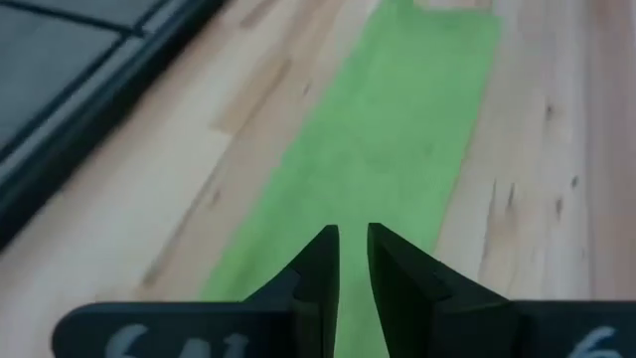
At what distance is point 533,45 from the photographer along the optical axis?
0.260 metres

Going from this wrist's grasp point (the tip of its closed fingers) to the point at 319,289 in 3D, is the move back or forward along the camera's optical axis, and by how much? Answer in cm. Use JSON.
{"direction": "back", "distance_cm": 4.7}

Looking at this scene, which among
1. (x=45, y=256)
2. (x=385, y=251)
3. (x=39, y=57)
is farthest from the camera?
(x=39, y=57)

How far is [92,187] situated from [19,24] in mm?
2440

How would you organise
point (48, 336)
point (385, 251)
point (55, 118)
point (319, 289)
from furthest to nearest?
point (55, 118)
point (48, 336)
point (385, 251)
point (319, 289)

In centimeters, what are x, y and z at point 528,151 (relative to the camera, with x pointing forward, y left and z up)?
(20.9, -13.6, 2.0)

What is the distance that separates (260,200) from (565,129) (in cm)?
21.0

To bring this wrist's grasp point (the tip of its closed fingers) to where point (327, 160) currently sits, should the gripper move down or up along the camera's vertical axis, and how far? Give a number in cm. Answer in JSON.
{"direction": "up", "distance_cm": 3.4}

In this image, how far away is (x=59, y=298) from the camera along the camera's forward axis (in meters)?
0.181

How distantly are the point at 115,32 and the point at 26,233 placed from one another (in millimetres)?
1999

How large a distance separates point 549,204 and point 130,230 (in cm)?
25.6

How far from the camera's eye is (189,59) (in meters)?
0.280

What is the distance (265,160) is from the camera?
0.721 feet

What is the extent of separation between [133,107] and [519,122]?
0.947 feet

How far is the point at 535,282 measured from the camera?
16.8 centimetres

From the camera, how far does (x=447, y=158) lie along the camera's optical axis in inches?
8.30

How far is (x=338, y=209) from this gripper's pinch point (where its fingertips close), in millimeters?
88

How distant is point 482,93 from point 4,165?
33.2 centimetres

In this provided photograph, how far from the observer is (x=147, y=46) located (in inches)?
10.46

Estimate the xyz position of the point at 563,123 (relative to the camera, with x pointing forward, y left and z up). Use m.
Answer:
(0.219, -0.167, 0.040)

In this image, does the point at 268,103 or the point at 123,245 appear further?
the point at 268,103

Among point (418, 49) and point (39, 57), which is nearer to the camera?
point (418, 49)

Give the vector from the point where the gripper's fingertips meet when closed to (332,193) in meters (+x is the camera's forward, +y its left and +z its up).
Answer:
(0.094, 0.003, 0.012)

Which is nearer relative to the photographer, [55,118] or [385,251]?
[385,251]

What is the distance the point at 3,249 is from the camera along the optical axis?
19.8cm

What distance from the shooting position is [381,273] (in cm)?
8.7

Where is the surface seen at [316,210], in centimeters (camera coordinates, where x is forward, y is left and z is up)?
(19.8, 0.3, -1.7)
